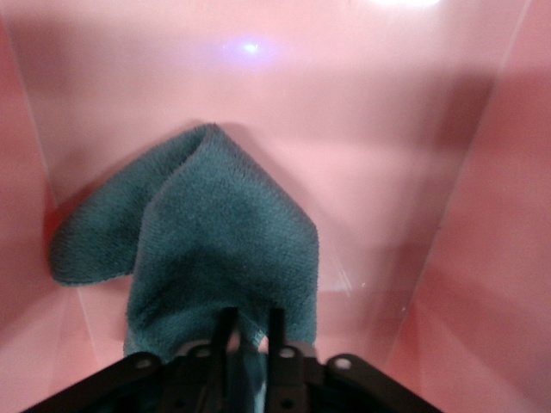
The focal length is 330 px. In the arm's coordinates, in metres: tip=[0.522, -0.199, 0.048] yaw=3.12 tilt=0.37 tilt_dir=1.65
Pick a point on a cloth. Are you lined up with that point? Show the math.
Cloth: at (216, 232)
Going straight down, the gripper lands at: (255, 329)
Error right in the image ≈ -0.015 m
Error up in the image ≈ 0.050 m
Image right, in the arm's axes = (cos(yaw), sin(yaw)) = (cos(3.12), sin(3.12)) = (-1.000, 0.022)
Image up, in the arm's axes = (-sin(yaw), cos(yaw)) = (-0.022, -1.000)
Move = error right × image right + error up × image up = -0.015 × (-1.000, 0.022) + 0.050 × (-0.022, -1.000) = (0.014, -0.050) m
Goal = tip + move = (0.522, -0.199) + (0.014, -0.050) = (0.536, -0.249) m
Distance to move = √(0.014² + (-0.050)²) = 0.052 m
Lined up (within 0.02 m)? 0.052 ≥ 0.02, so no
